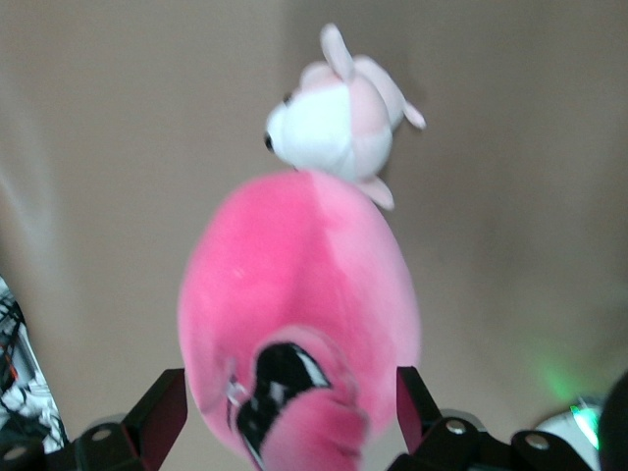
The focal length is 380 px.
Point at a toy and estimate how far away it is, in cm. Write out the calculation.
Pixel: (295, 285)
Opposite edges: (178, 321), (419, 321)
Apparent size = 419 - 178 = 241 px
Physical size ≈ 11.4 cm
Depth = focal length · physical size / apparent size = 380 · 11.4 / 241 = 18.0 cm
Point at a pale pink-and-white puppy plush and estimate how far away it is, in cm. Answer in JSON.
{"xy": [339, 124], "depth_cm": 31.1}
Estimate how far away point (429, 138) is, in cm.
47.1
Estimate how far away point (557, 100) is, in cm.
44.9
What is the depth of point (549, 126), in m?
0.463
